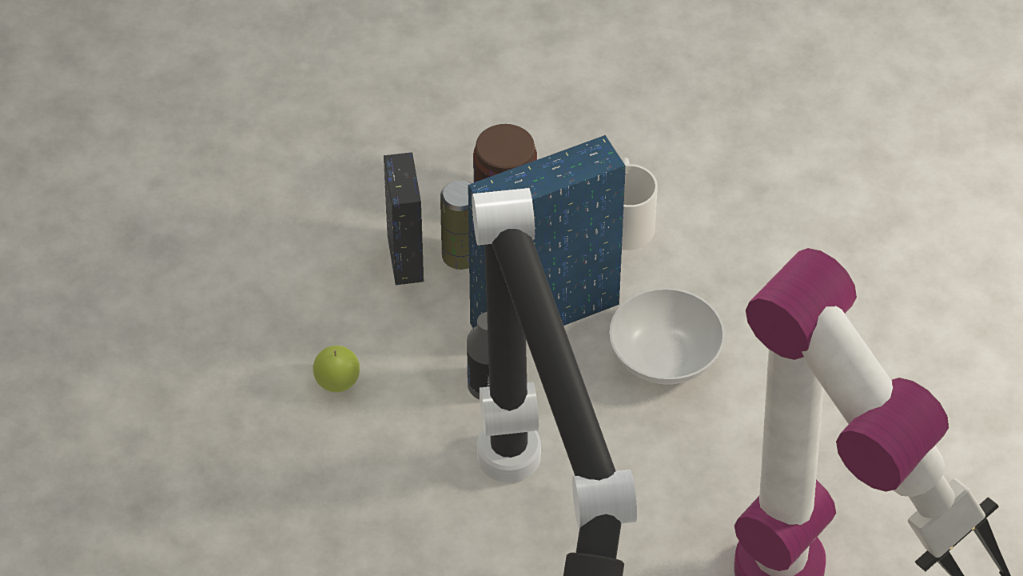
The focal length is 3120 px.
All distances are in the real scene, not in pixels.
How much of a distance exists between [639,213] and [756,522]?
0.575 meters

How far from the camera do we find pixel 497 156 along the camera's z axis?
13.861ft

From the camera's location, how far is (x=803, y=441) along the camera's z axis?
3.697 meters

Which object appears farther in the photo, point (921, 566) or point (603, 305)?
point (603, 305)

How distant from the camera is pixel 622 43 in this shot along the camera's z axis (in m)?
4.530

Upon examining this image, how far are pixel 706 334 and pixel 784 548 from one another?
44.0 centimetres

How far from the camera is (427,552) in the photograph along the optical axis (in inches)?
156.70

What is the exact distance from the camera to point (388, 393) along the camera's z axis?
4.137m

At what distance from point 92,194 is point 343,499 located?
0.633 metres

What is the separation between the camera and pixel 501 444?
4.010 meters

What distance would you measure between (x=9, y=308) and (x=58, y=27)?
1.705ft

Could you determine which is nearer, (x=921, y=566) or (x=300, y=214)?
(x=921, y=566)

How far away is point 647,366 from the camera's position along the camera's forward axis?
416.0cm

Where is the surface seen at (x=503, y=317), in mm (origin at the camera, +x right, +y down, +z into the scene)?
(-9, 36, 3849)

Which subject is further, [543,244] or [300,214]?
[300,214]

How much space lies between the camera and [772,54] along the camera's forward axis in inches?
177.85

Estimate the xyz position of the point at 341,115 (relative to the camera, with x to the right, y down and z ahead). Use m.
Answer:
(-0.242, -0.245, 4.443)
